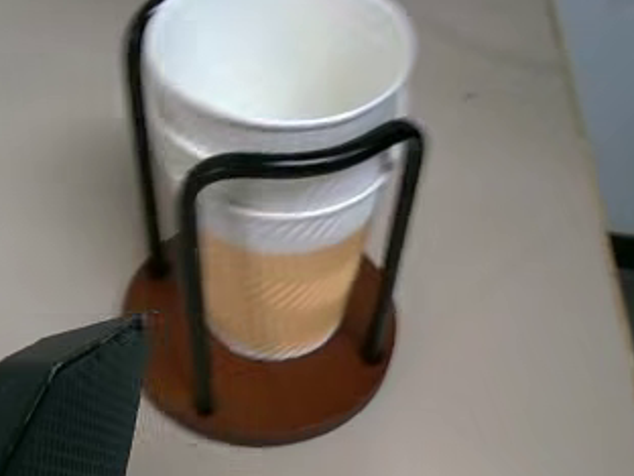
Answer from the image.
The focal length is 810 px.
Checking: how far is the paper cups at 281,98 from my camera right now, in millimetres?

265 mm.

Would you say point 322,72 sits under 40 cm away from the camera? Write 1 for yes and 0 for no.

1

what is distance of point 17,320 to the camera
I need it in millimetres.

298 mm.

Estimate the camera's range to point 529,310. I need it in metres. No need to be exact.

0.32 m.

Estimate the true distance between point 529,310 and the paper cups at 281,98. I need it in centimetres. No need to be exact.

14 cm.

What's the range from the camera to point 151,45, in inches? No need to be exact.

9 in.

